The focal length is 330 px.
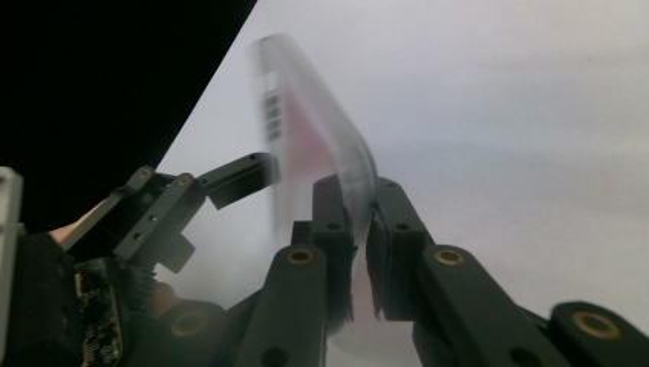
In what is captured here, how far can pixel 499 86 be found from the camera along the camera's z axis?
0.695 feet

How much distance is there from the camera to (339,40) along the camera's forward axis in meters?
0.332

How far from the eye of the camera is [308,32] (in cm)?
37.2

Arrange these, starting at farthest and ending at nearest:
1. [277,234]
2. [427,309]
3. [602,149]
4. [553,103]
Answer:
[277,234] → [553,103] → [602,149] → [427,309]

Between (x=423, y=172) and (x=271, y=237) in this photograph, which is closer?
(x=423, y=172)

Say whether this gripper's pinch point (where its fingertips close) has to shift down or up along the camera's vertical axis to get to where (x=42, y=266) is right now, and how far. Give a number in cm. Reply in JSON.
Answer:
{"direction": "down", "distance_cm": 2.0}

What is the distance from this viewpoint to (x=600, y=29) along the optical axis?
19.0cm

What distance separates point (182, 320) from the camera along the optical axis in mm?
54

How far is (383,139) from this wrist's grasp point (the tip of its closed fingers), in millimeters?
147

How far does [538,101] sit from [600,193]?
0.209 ft

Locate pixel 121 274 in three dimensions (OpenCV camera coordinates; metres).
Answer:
(-0.086, 0.039, 0.140)

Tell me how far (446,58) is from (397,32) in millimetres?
63

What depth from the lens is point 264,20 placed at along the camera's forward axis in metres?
0.450

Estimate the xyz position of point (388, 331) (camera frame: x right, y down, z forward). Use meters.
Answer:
(0.036, 0.084, 0.188)

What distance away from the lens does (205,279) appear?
29.9cm

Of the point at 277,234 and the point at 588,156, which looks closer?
the point at 588,156

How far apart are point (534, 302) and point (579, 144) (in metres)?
0.085

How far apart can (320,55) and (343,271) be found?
0.996 feet

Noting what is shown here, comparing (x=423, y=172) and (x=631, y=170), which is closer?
(x=631, y=170)

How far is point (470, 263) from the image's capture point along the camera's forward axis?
0.218ft

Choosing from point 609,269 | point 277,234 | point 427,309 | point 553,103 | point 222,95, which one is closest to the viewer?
point 427,309

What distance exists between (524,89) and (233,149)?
0.907ft

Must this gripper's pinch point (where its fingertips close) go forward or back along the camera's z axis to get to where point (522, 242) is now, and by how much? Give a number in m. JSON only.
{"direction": "forward", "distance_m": 0.057}

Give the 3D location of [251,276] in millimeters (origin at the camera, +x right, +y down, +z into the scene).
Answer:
(-58, 75, 268)

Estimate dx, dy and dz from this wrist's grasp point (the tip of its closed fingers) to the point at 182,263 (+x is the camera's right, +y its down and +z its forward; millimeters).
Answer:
(-82, 35, 60)

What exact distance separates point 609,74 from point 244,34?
42.4 cm

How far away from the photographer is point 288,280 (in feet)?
0.205
